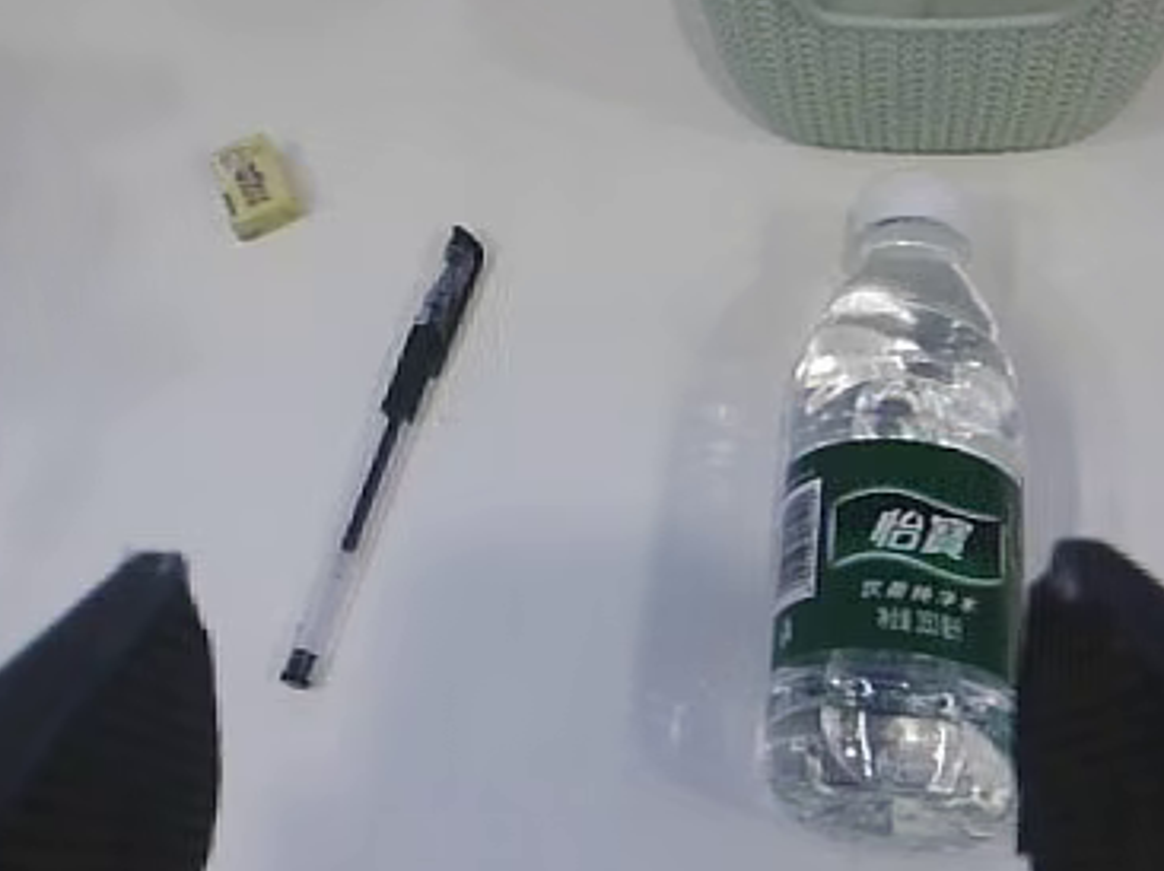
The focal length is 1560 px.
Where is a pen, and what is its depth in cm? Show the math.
Position in the image: (440, 316)
Opposite edges: (292, 686), (471, 237)
Apparent size = √((471 - 292)² + (686 - 237)²) = 483 px
Real size ≈ 14.5 cm
Depth = focal length × real size / apparent size = 1560 × 14.5 / 483 = 46.8 cm
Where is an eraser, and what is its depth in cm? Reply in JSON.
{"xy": [256, 189], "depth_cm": 50.9}
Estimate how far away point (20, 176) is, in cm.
54.2
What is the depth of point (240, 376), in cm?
48.5
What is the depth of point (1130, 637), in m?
0.100
